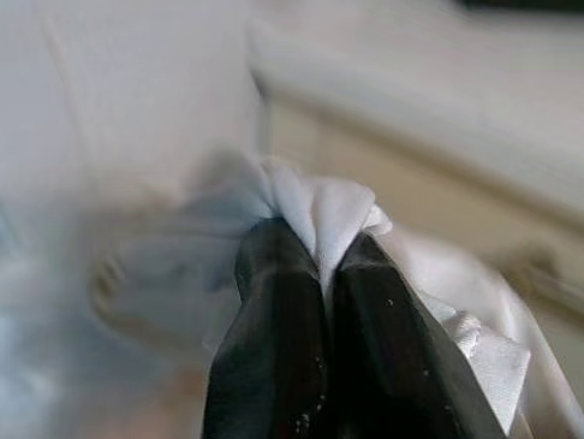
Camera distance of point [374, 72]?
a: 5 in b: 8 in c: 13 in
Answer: c: 13 in
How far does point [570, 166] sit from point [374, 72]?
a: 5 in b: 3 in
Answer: a: 5 in
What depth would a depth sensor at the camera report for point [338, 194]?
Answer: 4 in.
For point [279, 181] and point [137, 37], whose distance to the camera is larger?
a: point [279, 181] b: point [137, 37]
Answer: b: point [137, 37]
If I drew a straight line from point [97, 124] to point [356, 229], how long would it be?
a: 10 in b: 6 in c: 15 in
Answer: a: 10 in
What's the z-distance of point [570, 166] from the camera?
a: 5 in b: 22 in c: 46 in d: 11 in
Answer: d: 11 in
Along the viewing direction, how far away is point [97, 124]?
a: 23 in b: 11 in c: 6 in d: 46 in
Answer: b: 11 in
